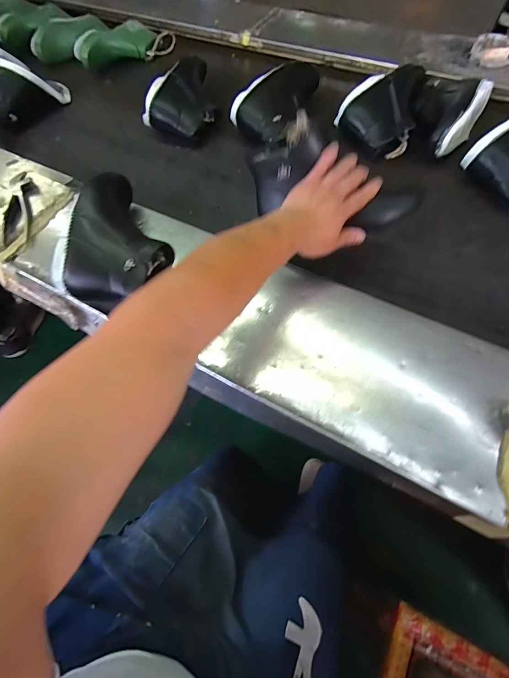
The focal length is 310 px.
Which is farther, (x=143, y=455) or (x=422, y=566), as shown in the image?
(x=422, y=566)

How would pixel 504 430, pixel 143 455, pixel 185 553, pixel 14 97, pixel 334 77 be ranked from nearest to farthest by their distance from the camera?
pixel 143 455 → pixel 504 430 → pixel 185 553 → pixel 14 97 → pixel 334 77

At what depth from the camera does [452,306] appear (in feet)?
1.679

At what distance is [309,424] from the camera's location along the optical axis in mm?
401

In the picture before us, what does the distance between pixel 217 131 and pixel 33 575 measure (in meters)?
0.869

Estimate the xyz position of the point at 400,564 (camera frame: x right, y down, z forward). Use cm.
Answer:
(46.8, 72.3, 99.7)

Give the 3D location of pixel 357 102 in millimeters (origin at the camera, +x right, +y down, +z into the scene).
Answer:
(224, -514, 693)

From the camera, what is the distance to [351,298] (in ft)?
1.583

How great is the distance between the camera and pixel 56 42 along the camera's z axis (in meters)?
0.903

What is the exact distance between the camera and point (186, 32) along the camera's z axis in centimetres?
93.4

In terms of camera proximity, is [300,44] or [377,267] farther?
[300,44]

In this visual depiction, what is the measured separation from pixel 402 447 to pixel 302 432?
0.120m

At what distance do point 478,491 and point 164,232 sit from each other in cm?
60.3

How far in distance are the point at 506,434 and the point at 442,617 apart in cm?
86.3

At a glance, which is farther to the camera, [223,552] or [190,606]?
[223,552]

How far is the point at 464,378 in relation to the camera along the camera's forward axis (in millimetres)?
418

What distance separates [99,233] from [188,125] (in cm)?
39.8

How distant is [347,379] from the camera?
0.429 meters

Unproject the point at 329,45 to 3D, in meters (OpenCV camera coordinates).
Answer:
(0.210, -0.825, 0.898)

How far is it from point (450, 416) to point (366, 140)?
1.957 feet

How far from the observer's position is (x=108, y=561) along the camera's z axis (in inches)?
19.35

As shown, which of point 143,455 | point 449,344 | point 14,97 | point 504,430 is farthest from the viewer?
point 14,97

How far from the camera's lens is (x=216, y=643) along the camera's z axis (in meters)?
0.460
